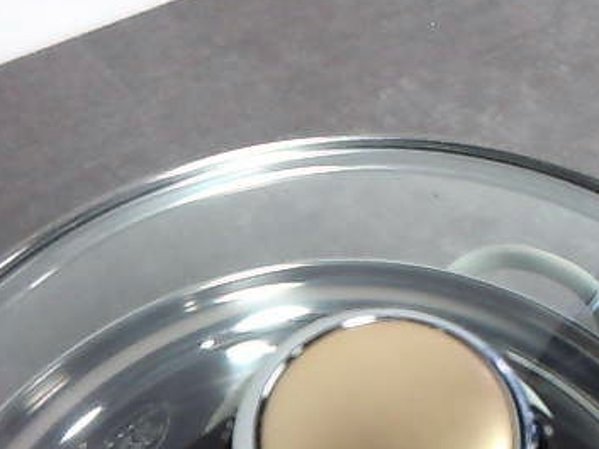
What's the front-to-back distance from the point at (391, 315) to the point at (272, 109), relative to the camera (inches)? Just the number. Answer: 17.2
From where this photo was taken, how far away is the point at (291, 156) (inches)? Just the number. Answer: 8.1
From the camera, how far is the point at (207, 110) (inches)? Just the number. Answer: 21.9
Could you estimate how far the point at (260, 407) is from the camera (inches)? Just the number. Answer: 4.3
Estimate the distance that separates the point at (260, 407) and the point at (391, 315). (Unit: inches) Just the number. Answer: 1.0
